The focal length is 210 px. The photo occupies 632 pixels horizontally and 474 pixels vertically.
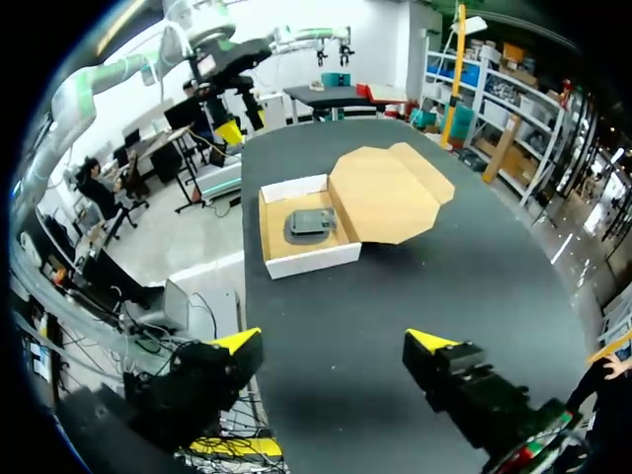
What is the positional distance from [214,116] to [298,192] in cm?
25.1

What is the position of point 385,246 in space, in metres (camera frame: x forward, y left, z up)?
(0.352, -0.097, 0.012)

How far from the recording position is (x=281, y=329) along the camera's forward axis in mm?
271

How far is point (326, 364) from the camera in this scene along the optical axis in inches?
9.47

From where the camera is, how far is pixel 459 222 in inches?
15.29

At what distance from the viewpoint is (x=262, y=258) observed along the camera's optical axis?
34.6 cm

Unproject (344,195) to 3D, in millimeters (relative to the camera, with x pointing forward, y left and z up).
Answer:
(373, -26, 107)

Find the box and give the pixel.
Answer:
(297, 260)

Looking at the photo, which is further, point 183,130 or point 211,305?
point 183,130

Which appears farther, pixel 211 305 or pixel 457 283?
pixel 211 305

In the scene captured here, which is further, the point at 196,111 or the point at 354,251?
the point at 196,111

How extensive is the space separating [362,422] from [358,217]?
0.30 m

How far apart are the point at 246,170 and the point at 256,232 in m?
0.28

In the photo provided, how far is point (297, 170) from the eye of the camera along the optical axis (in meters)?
0.51

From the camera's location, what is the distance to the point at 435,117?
2.23 meters

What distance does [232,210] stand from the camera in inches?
61.98

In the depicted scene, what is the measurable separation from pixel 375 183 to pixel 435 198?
11.6 cm

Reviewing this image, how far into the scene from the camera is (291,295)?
11.91 inches
